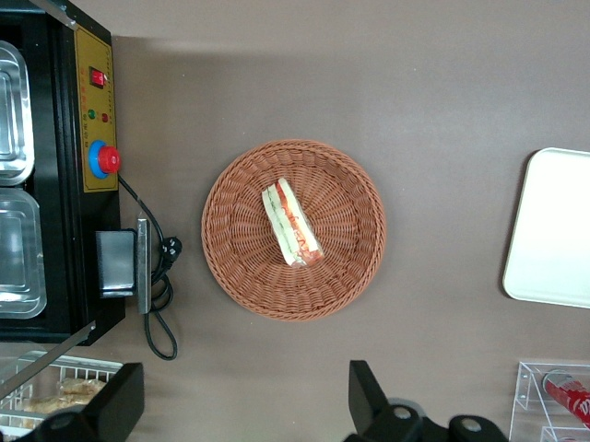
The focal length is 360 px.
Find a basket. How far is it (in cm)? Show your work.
Pixel: (338, 198)
Edge pixels: (202, 230), (384, 230)
Span in pixels = 384 − 202 = 182 px
Real span ≈ 29.0 cm
Distance from the camera = focal length × real span / span in pixels = 360 × 29.0 / 182 = 57.4 cm
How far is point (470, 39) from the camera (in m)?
0.578
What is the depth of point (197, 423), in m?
0.675
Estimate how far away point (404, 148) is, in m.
0.602
